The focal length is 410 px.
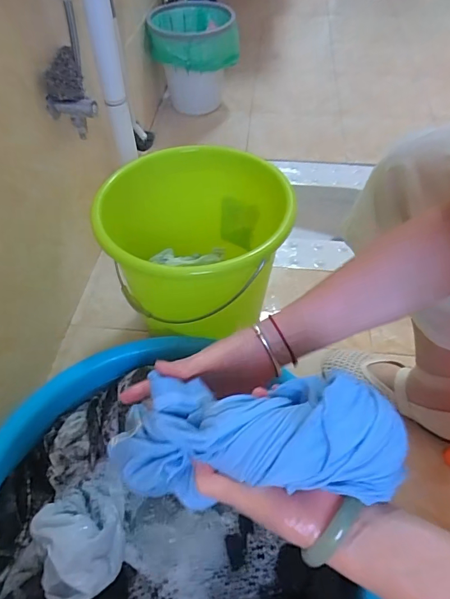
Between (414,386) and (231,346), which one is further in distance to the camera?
(414,386)

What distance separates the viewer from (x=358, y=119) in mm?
1316

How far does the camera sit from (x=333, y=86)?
152.0 cm

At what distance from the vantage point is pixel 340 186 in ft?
3.812

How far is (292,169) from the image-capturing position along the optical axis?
1.166m

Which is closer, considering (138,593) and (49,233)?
(138,593)

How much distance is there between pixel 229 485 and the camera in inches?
12.58

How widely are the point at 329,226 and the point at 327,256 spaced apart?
0.803ft

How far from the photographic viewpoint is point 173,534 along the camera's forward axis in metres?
0.524

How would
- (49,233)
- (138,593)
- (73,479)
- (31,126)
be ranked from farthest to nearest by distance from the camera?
(49,233)
(31,126)
(73,479)
(138,593)

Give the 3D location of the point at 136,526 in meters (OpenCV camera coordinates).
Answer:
(-0.110, 0.279, 0.529)

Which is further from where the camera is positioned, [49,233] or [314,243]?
[314,243]

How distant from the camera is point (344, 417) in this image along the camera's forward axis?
289 millimetres

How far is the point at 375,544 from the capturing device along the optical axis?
11.32 inches

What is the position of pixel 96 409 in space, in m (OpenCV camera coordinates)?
(-0.181, 0.154, 0.591)

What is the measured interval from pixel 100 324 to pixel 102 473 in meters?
0.362

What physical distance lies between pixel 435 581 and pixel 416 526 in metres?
0.031

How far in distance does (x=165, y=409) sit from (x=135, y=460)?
49mm

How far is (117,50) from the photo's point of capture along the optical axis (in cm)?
107.0

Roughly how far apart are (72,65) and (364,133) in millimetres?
970

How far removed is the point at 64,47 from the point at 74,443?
64.9cm

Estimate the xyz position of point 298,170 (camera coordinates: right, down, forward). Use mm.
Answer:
(208, -370, 1164)

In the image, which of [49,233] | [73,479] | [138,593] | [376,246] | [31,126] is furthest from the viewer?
[49,233]
